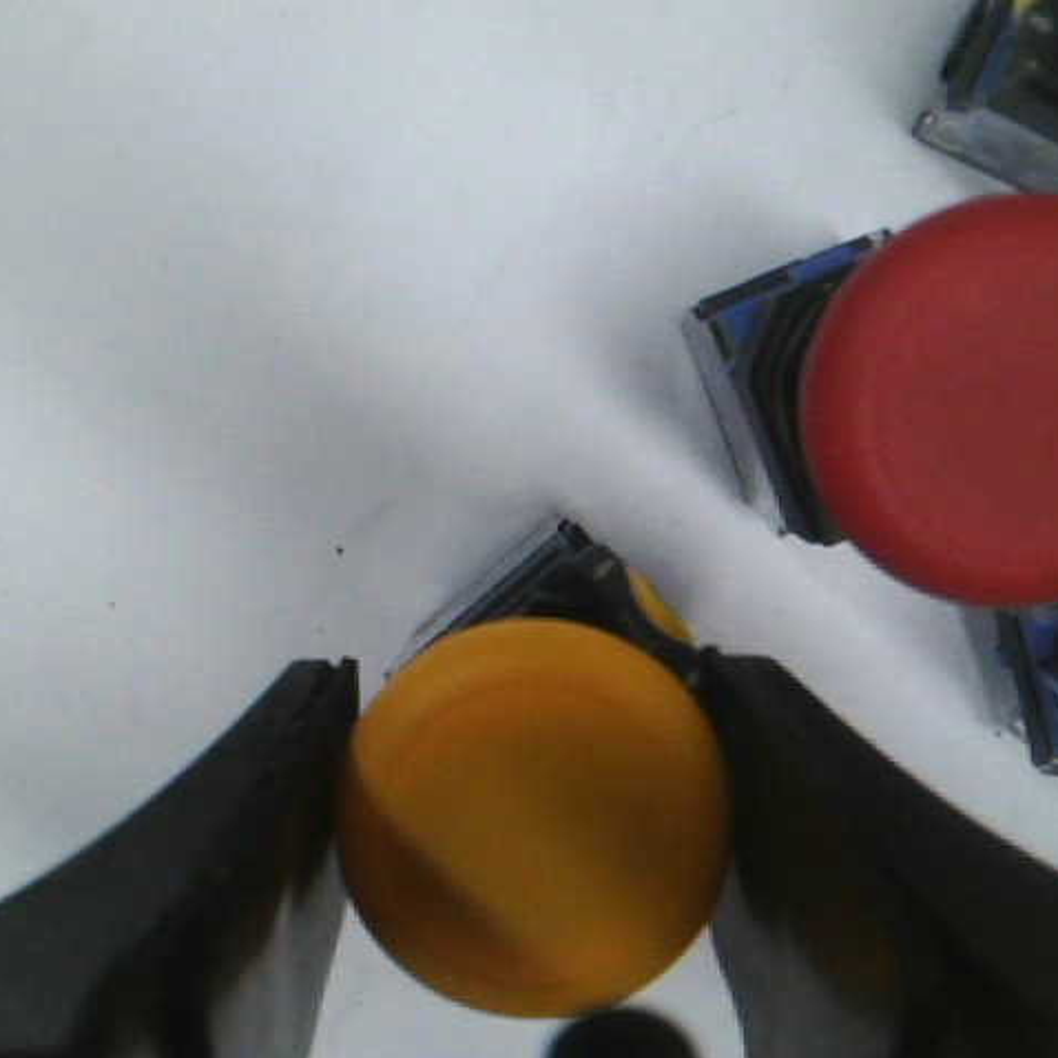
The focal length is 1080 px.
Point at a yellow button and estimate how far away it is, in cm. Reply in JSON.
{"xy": [534, 808], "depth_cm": 10.3}
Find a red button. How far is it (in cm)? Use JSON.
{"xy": [1012, 415], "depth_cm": 9.9}
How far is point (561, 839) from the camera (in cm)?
10.2
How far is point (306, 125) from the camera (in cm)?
16.5
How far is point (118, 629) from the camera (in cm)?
17.4
